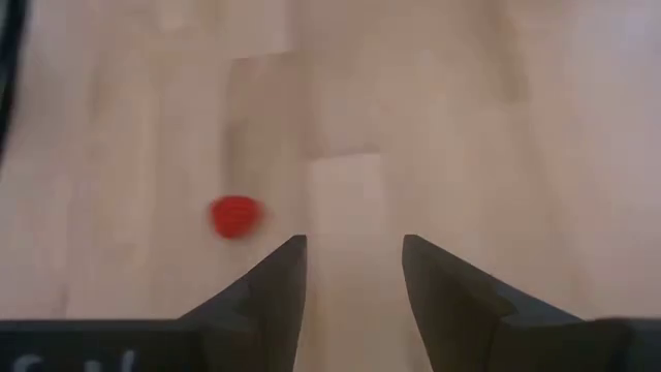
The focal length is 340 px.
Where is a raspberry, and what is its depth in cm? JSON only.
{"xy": [235, 218], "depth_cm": 17.5}
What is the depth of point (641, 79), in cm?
19.5
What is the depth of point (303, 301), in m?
0.097
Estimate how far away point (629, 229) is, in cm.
17.2
